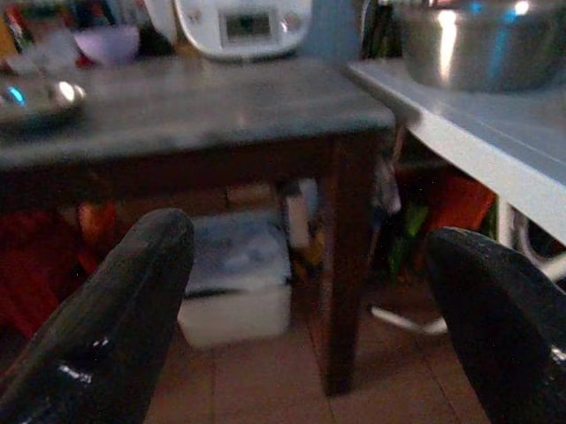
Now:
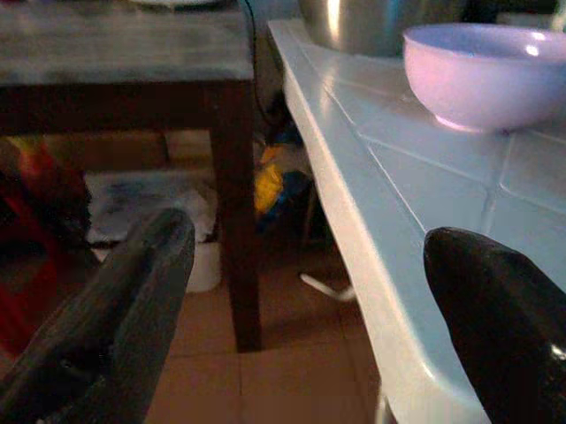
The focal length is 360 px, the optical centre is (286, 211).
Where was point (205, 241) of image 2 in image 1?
[285, 283]
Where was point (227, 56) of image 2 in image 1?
[358, 104]
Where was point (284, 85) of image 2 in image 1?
[415, 128]
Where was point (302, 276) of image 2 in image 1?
[373, 309]
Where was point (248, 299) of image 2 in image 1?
[345, 342]
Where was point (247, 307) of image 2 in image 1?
[343, 350]
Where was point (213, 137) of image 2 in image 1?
[340, 183]
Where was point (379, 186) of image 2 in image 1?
out of view
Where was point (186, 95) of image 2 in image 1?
[323, 145]
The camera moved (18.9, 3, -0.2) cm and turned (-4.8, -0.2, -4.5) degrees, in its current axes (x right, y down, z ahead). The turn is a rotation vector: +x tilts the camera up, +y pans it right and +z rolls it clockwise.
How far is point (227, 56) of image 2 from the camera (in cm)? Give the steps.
Same point in image 1: (358, 104)
Lens distortion: small
Without the rotation = (358, 104) rotated by (4.8, 0.2, 4.5) degrees = (371, 76)
Disparity in x = 371 - 227 = 144 px
Pixels from centre = 371 - 286 = 85 px
Depth = (focal length × move right - pixels from centre × move ahead) / disparity = (360 × 18.9 - 85 × (-0.2)) / 144 = (6804 - (-17)) / 144 = 6821 / 144 = 47.4 cm
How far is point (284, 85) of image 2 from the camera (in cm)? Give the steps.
Same point in image 1: (415, 128)
Lens distortion: small
Without the rotation = (415, 128) rotated by (4.8, 0.2, 4.5) degrees = (427, 106)
Disparity in x = 427 - 284 = 143 px
Pixels from centre = 427 - 286 = 141 px
Depth = (focal length × move right - pixels from centre × move ahead) / disparity = (360 × 18.9 - 141 × (-0.2)) / 143 = (6804 - (-28.2)) / 143 = 6832.2 / 143 = 47.8 cm
